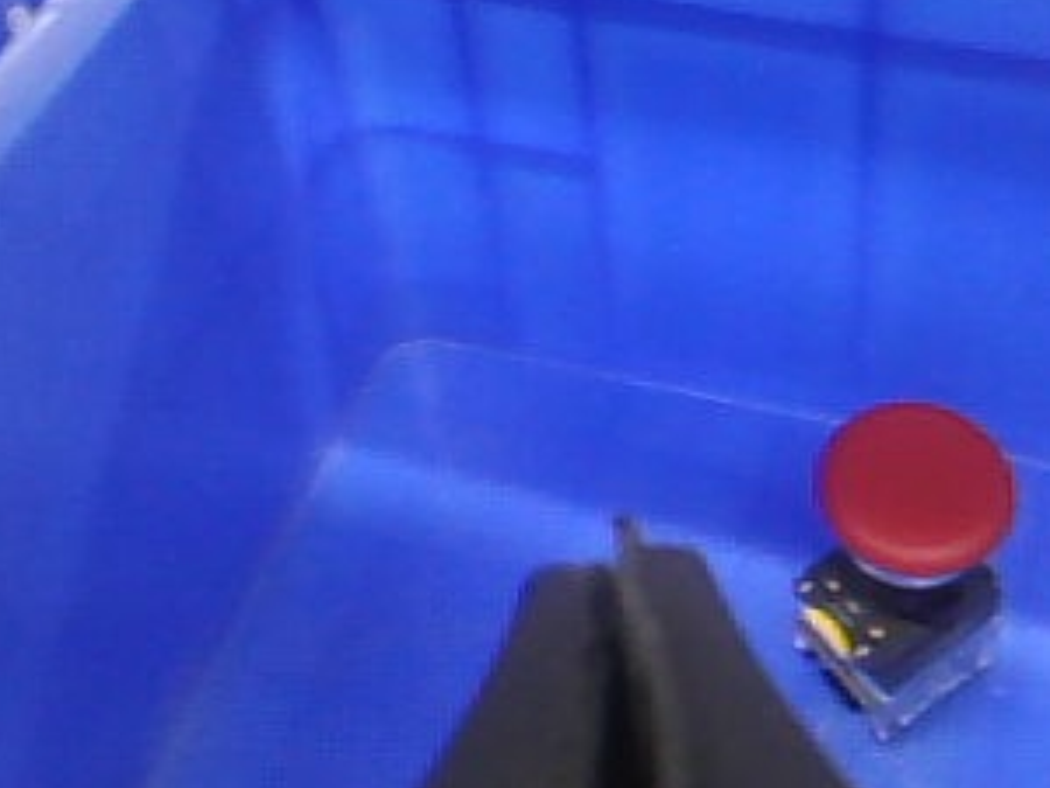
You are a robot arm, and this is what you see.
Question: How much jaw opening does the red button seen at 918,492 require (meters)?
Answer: Maybe 0.035 m.

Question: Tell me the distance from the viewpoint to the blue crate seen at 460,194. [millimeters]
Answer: The camera is 398 mm from the blue crate seen at 460,194.

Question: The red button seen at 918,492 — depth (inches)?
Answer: The red button seen at 918,492 sits about 12.5 in away.

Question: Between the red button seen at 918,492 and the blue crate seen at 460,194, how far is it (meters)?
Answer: About 0.135 m apart.

